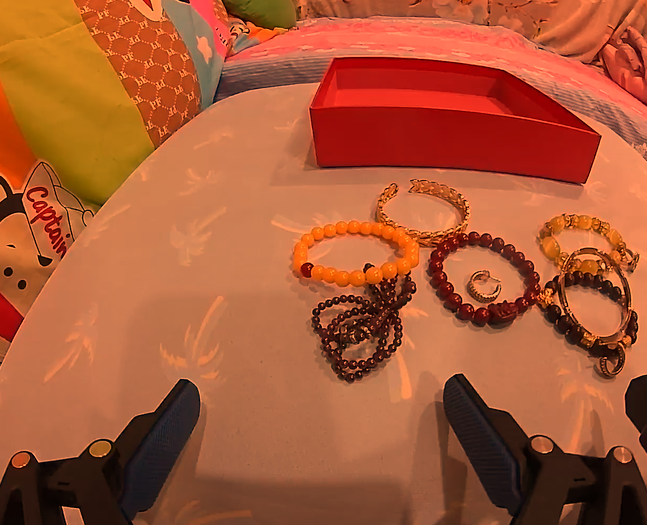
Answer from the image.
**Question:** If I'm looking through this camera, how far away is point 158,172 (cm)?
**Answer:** roughly 28.1 centimetres

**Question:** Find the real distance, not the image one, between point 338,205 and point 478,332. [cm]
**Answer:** roughly 11.8 centimetres

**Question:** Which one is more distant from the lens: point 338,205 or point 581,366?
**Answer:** point 338,205

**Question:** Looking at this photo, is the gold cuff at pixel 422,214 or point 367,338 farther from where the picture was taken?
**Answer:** the gold cuff at pixel 422,214

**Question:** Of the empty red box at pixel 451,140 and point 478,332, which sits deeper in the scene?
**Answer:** the empty red box at pixel 451,140

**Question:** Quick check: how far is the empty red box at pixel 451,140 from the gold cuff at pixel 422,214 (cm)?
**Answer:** roughly 6.9 centimetres

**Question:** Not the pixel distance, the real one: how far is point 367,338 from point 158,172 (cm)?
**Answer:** roughly 26.3 centimetres

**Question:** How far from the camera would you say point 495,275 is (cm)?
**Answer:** roughly 15.6 centimetres

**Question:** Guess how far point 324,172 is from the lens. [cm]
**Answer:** roughly 24.0 centimetres

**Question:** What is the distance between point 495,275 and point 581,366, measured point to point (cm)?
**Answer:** roughly 6.7 centimetres

